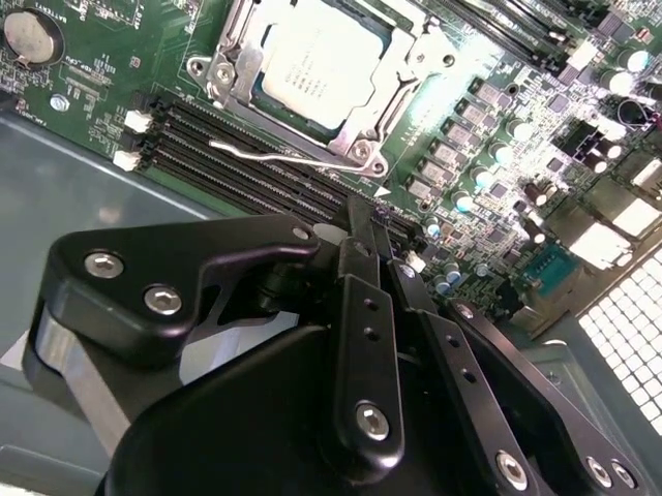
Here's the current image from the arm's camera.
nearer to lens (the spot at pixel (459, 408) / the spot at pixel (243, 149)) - The spot at pixel (459, 408)
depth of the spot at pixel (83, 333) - 6.8 cm
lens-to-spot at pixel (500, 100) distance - 18.1 cm
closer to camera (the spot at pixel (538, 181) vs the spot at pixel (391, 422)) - The spot at pixel (391, 422)
